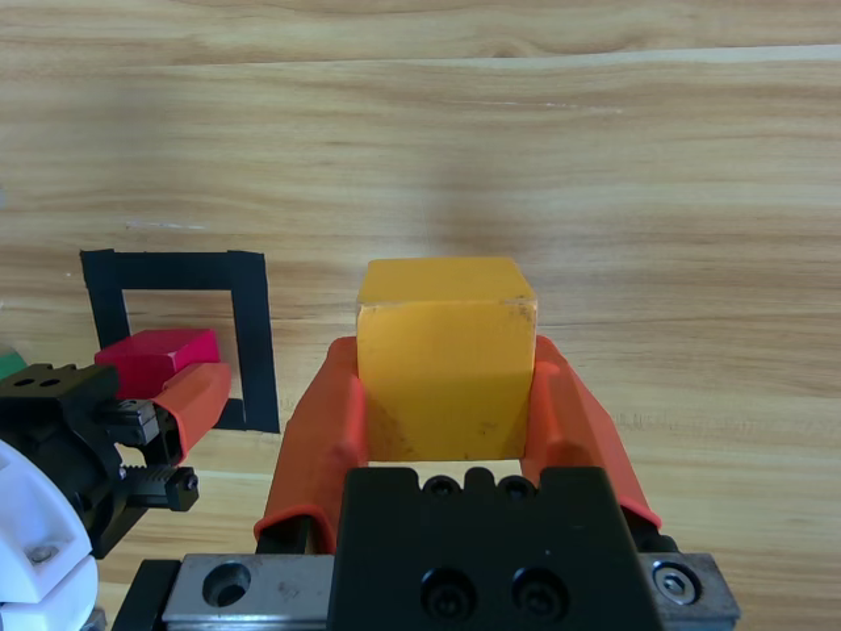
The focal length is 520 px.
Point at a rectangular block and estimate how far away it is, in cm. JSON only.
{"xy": [444, 325], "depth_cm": 11.7}
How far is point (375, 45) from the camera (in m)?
0.23
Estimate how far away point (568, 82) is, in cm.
22.2
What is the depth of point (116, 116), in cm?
24.8
